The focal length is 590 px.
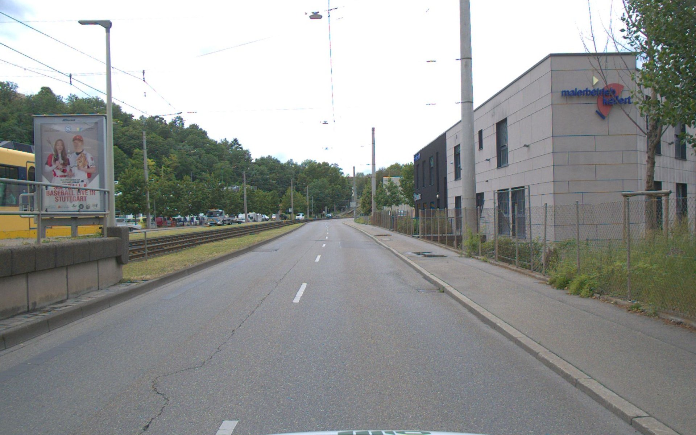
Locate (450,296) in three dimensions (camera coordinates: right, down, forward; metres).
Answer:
(1.92, 1.56, 11.55)

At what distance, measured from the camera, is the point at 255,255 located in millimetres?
22533

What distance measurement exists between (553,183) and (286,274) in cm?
1314

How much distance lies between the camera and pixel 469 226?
2088 cm

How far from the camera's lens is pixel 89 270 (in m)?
10.2

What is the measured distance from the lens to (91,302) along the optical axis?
911cm

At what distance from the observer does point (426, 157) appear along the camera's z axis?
54576mm

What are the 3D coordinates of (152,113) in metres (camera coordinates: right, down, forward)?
(-8.54, -4.06, 24.84)

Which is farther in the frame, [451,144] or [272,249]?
[451,144]

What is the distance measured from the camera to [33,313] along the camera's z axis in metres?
8.27

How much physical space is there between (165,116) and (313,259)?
32.0 ft

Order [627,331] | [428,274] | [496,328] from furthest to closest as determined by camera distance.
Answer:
1. [428,274]
2. [496,328]
3. [627,331]

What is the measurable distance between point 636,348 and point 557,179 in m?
18.0

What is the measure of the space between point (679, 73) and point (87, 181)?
10591 millimetres

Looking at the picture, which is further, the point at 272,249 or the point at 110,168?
the point at 272,249

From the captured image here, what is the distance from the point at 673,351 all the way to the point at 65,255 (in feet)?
27.7

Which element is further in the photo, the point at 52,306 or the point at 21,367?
the point at 52,306

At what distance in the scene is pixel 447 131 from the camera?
44.6 m

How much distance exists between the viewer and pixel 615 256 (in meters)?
10.4

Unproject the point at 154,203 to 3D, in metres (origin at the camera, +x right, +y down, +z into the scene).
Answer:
(-27.17, -1.35, 79.79)

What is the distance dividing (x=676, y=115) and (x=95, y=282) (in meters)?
9.63

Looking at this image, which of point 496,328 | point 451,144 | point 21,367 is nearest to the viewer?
point 21,367

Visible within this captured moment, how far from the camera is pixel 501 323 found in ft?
27.2
